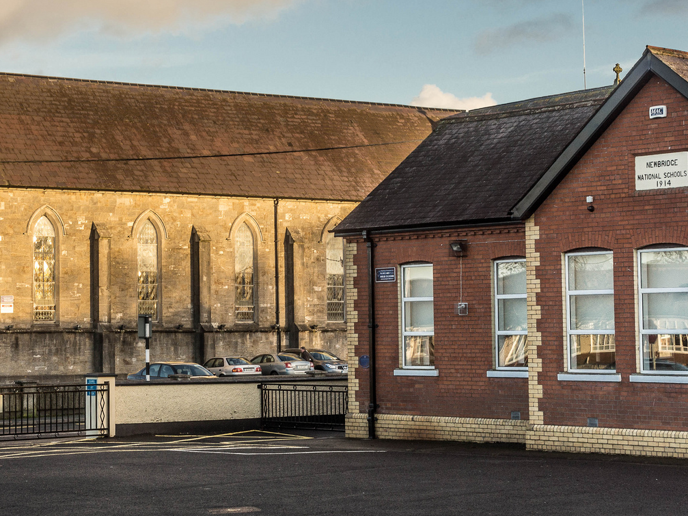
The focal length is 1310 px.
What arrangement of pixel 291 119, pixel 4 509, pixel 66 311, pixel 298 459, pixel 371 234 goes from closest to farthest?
pixel 4 509 < pixel 298 459 < pixel 371 234 < pixel 66 311 < pixel 291 119

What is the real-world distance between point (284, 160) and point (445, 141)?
32.2 meters

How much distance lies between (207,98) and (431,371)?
3837cm

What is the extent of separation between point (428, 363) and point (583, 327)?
4.04 m

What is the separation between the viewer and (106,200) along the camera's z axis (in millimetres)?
53372

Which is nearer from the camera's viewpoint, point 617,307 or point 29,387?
point 617,307

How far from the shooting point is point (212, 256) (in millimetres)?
55791

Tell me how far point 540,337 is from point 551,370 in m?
0.59

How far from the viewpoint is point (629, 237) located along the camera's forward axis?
21959 millimetres

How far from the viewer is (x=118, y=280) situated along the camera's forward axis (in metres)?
53.4

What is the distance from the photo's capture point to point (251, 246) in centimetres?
5748

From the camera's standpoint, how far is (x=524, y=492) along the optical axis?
1693 centimetres

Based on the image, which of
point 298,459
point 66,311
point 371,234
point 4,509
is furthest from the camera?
point 66,311

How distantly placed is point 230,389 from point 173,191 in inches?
1036

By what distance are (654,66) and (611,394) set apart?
5.35 metres

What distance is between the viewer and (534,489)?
56.7ft

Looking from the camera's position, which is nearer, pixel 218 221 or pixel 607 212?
pixel 607 212

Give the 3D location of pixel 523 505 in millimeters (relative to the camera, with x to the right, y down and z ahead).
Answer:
(2060, 2870, 15682)

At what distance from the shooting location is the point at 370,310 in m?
26.7

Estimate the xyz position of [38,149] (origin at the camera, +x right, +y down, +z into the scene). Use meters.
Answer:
(-12.53, -4.46, 52.87)

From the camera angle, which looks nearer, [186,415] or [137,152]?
[186,415]

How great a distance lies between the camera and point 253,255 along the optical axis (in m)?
57.5

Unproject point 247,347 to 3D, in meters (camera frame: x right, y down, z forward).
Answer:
(-4.13, 3.83, 56.17)
